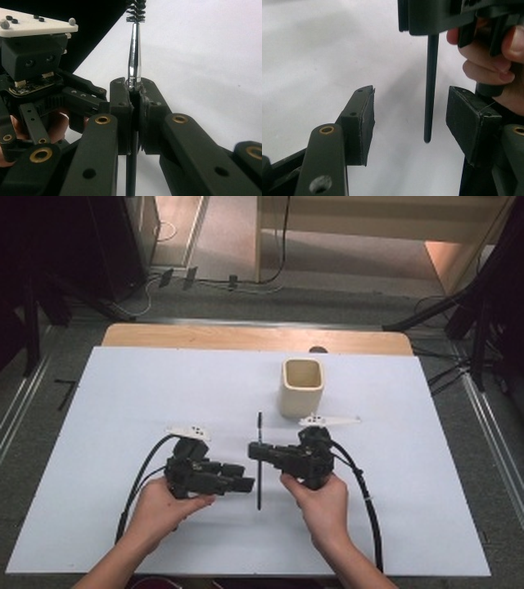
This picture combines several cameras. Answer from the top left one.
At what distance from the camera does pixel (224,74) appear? Its depth is about 21 centimeters.
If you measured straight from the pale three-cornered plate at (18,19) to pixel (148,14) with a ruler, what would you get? About 32 centimeters.
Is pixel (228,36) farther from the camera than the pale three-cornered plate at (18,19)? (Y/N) Y.
